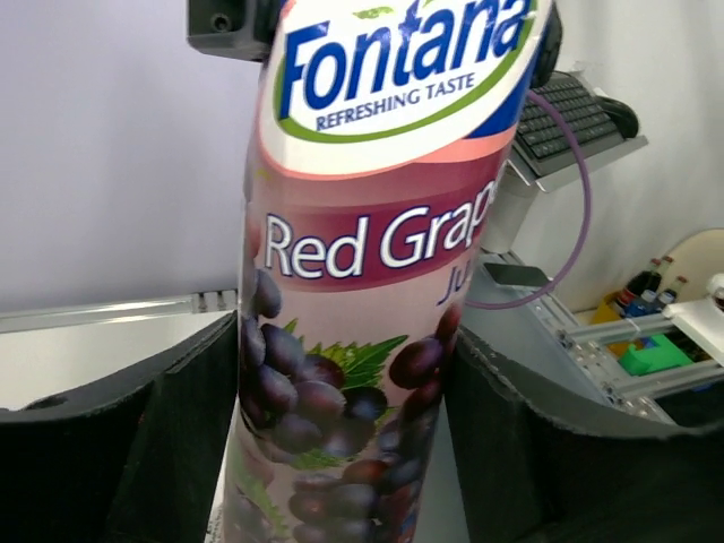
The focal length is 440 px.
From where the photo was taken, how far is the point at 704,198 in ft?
3.988

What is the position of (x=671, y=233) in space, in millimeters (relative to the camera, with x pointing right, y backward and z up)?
(904, -1273, 119)

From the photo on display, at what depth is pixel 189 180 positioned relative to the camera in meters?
0.641

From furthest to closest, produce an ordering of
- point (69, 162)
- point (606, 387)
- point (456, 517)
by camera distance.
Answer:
point (606, 387) → point (69, 162) → point (456, 517)

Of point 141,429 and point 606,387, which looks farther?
point 606,387

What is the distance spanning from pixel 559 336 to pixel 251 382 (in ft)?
2.579

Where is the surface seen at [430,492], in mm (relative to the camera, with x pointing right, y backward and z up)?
(86, -540, -268)

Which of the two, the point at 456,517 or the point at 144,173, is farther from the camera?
the point at 144,173

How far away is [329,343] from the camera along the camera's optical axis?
104 millimetres

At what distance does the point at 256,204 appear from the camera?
99 millimetres

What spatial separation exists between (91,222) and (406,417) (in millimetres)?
658

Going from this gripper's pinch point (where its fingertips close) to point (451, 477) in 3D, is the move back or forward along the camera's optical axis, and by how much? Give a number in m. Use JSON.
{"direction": "forward", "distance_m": 0.410}

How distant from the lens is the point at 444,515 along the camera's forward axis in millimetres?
519

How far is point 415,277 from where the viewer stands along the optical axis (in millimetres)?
99

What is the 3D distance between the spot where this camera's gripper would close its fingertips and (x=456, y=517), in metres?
0.475

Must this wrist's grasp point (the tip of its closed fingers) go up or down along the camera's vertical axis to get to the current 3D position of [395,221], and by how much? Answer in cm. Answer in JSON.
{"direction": "up", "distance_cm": 2.9}

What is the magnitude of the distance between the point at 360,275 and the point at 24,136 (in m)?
0.624

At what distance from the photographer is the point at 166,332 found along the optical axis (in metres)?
0.654

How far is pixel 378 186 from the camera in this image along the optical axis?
89 mm

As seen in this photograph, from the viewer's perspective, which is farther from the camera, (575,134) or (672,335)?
(672,335)

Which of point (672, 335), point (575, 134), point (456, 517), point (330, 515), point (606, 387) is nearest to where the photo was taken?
point (330, 515)

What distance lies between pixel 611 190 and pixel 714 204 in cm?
43.3

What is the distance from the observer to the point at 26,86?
50.5 centimetres

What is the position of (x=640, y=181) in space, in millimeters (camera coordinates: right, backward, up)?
(693, -1083, 229)

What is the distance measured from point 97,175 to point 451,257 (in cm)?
63.4

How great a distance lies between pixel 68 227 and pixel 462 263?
2.242 ft

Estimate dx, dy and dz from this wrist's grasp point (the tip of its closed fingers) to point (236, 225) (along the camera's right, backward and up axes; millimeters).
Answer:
(-193, -565, 96)
